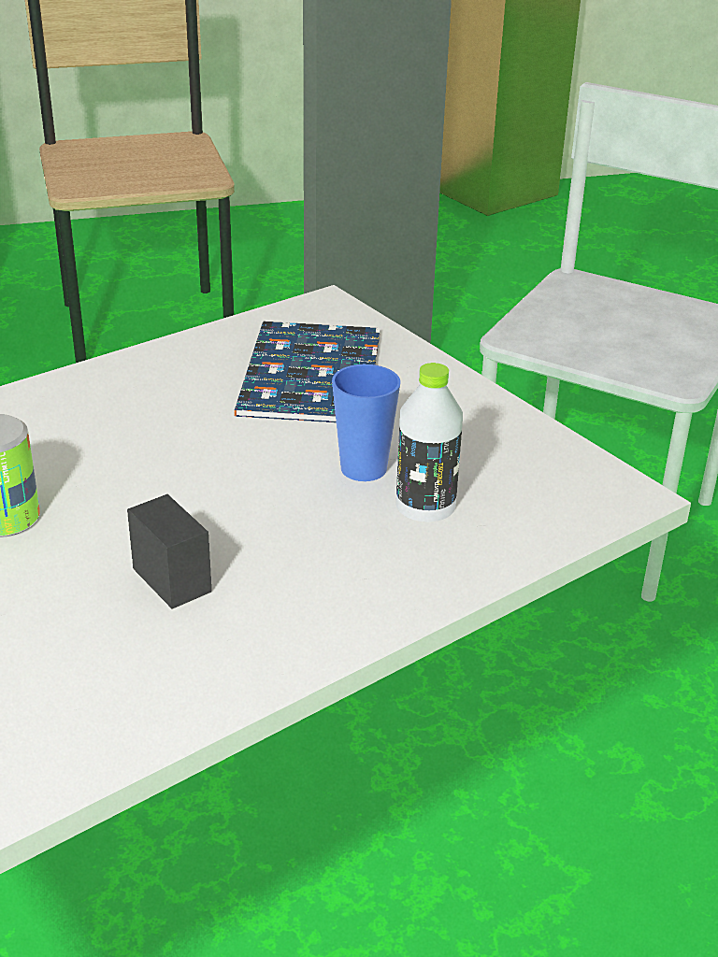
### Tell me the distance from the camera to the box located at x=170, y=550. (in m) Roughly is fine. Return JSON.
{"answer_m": 1.2}

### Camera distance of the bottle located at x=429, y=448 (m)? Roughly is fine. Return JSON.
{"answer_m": 1.3}

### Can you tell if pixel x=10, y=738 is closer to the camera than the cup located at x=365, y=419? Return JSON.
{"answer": true}

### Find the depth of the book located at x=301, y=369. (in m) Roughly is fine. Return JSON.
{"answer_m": 1.6}

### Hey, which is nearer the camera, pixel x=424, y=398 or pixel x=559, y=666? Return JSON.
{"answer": "pixel x=424, y=398"}

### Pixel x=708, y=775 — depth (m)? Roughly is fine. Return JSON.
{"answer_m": 2.1}

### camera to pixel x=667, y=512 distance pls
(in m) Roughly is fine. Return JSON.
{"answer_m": 1.4}

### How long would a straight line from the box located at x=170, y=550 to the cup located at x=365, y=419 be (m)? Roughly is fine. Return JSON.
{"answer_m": 0.3}

